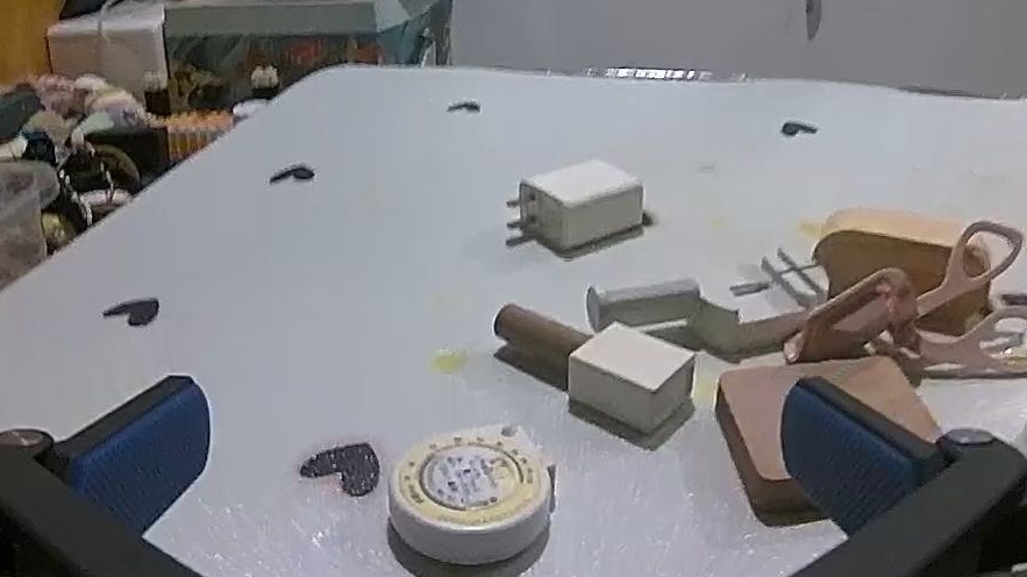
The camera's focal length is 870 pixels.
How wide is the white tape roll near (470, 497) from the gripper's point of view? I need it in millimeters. Looks like 53 millimeters.
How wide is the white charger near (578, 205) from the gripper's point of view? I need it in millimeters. Looks like 46 millimeters.
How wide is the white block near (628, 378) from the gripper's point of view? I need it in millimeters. Looks like 49 millimeters.
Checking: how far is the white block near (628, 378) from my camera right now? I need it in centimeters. Approximately 31.0 centimeters.
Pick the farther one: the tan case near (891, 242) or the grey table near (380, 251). The grey table is the more distant one.
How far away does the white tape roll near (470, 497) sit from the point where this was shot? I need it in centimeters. Its depth is about 25.9 centimeters.
